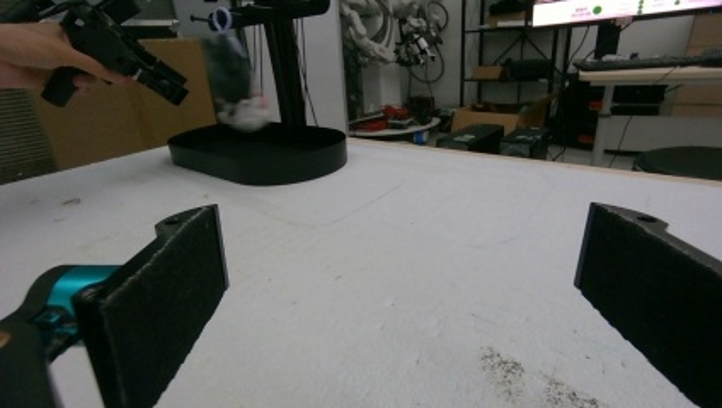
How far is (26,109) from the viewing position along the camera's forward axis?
1113 mm

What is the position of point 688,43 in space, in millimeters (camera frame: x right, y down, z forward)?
(2198, -1075, 2466)

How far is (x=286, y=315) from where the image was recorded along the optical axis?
19.9 centimetres

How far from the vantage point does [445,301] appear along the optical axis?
0.20m

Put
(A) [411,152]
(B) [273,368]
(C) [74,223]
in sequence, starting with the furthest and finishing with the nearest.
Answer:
1. (A) [411,152]
2. (C) [74,223]
3. (B) [273,368]

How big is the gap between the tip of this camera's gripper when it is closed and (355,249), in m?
0.15

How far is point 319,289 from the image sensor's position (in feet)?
0.71

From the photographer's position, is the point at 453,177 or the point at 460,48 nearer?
the point at 453,177

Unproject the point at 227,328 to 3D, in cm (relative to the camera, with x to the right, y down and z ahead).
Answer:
(-6.9, 6.5, 19.2)

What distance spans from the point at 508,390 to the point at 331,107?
1944 mm

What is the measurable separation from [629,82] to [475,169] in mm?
1054

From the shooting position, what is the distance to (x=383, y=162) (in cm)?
44.7

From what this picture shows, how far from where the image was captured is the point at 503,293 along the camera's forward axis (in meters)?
0.20

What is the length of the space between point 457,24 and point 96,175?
304.1 cm

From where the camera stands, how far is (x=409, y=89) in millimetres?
3179

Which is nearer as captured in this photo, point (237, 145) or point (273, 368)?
point (273, 368)

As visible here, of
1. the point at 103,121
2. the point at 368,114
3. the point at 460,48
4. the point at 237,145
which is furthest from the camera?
the point at 460,48

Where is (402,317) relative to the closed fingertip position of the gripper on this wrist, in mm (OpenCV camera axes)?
(13, 52, 78)

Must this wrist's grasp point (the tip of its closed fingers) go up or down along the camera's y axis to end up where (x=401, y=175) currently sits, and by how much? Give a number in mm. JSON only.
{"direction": "up", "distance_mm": 36}

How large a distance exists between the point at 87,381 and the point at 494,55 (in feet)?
11.43

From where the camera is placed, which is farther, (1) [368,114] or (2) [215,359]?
(1) [368,114]

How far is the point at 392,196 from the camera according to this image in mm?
345

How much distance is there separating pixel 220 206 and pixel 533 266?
0.28m

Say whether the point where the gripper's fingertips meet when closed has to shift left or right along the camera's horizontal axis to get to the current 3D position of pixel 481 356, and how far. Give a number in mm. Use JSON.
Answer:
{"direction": "right", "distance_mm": 44}

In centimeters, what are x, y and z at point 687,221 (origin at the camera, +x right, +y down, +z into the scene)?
(22.7, 1.3, 25.5)

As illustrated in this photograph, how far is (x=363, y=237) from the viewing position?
0.904ft

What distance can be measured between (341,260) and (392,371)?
9.7cm
